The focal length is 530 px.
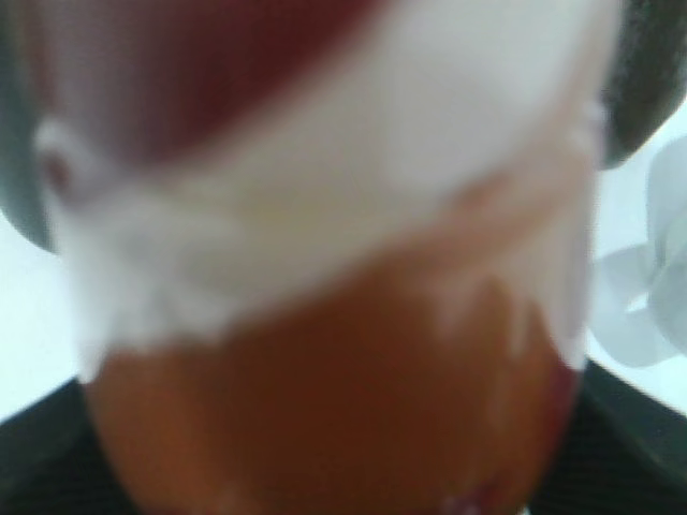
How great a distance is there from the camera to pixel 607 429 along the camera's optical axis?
2.75 inches

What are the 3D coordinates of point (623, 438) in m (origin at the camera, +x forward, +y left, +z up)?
(0.067, -0.035, -0.025)

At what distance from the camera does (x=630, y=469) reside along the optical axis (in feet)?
0.212

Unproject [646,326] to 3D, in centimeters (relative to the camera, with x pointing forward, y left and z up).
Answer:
(12.4, -7.0, -2.1)

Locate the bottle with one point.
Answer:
[322,377]

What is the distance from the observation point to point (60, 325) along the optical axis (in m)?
0.130

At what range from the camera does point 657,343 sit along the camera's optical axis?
0.121 metres

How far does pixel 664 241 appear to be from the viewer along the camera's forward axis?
137 millimetres

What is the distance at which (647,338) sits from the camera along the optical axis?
12.2cm

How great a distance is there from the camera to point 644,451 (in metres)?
0.064

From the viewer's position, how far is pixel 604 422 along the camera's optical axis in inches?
2.80
